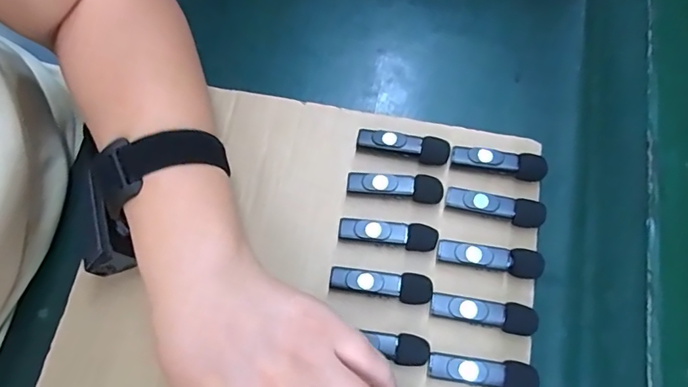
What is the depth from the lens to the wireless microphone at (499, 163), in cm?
33.9
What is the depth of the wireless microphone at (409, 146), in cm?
34.4
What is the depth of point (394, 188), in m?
0.32
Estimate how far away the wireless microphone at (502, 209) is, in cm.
32.8
